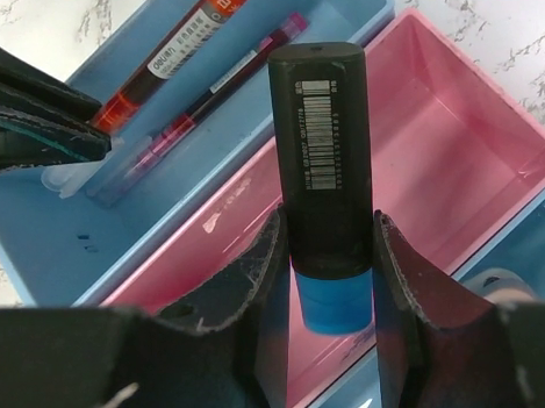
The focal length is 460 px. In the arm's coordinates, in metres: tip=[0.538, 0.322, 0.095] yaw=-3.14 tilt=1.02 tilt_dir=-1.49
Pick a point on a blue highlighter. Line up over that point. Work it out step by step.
Blue highlighter: at (317, 78)
Where the gripper would land: (334, 223)
Offset right in the image: about 0.002 m
Offset up in the image: about 0.035 m
Image right, in the arm's axes = (cos(yaw), sin(yaw)) = (cos(-3.14), sin(-3.14)) = (-1.000, -0.002)
Image up, in the arm's axes = (-sin(yaw), cos(yaw)) = (0.002, -1.000)
Move = offset right * image right + offset up * image up = 0.002 * (-1.000, -0.002) + 0.035 * (0.002, -1.000) = (-0.002, -0.035) m
New position = tip + move = (0.538, 0.322) + (-0.002, -0.035) = (0.536, 0.287) m
Distance to move = sqrt((-0.002)^2 + (-0.035)^2) = 0.035 m
Lined up before moving (within 0.02 m)? 0.035 >= 0.02, so no
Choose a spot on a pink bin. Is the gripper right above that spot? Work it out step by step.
Pink bin: at (463, 158)
Where the gripper would land: (334, 223)
Offset right in the image: about 0.051 m
Offset up in the image: about 0.030 m
Image right, in the arm's axes = (cos(yaw), sin(yaw)) = (cos(-3.14), sin(-3.14)) = (-1.000, -0.002)
Image up, in the arm's axes = (-sin(yaw), cos(yaw)) = (0.002, -1.000)
Move = offset right * image right + offset up * image up = 0.051 * (-1.000, -0.002) + 0.030 * (0.002, -1.000) = (-0.051, -0.030) m
New position = tip + move = (0.538, 0.322) + (-0.051, -0.030) = (0.487, 0.292) m
Distance to move = sqrt((-0.051)^2 + (-0.030)^2) = 0.059 m
Lined up (within 0.02 m)? 0.059 >= 0.02, so no
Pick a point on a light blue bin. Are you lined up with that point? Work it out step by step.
Light blue bin: at (65, 251)
Where the gripper would land: (334, 223)
Offset right in the image: about -0.117 m
Offset up in the image: about -0.010 m
Image right, in the arm's axes = (cos(yaw), sin(yaw)) = (cos(-3.14), sin(-3.14)) = (-1.000, -0.002)
Image up, in the arm's axes = (-sin(yaw), cos(yaw)) = (0.002, -1.000)
Move = offset right * image right + offset up * image up = -0.117 * (-1.000, -0.002) + (-0.010) * (0.002, -1.000) = (0.117, 0.010) m
New position = tip + move = (0.538, 0.322) + (0.117, 0.010) = (0.655, 0.332) m
Distance to move = sqrt(0.117^2 + 0.010^2) = 0.117 m
Lined up (within 0.02 m)? 0.117 >= 0.02, so no
